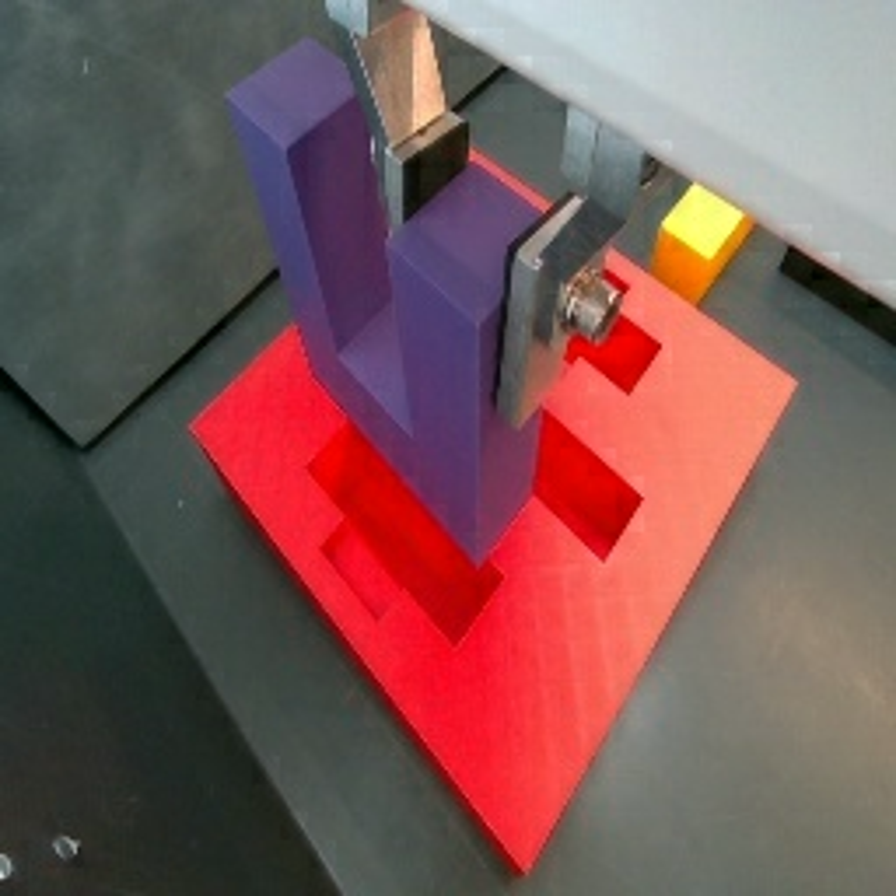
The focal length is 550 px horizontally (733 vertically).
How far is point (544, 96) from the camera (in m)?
0.489
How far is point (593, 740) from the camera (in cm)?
22.0
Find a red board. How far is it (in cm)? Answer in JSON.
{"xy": [512, 673], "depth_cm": 23.3}
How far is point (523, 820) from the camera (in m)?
0.210
